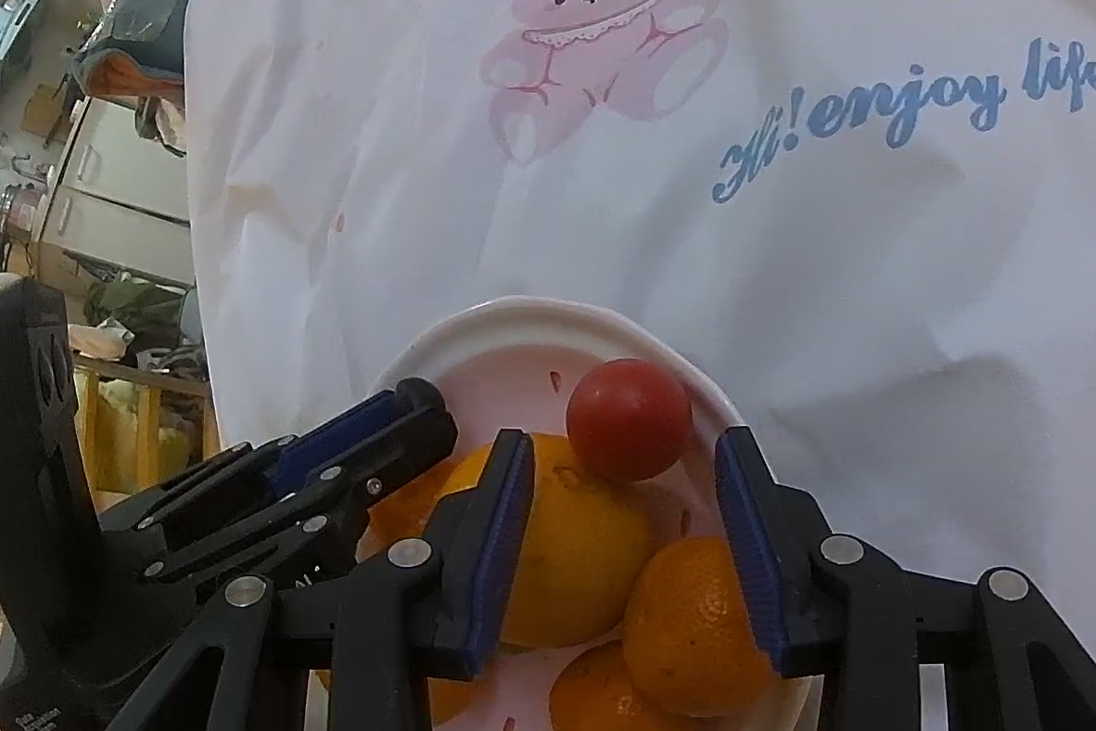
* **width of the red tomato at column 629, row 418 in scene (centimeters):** 3.1
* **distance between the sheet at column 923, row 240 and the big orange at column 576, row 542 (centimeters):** 11.0
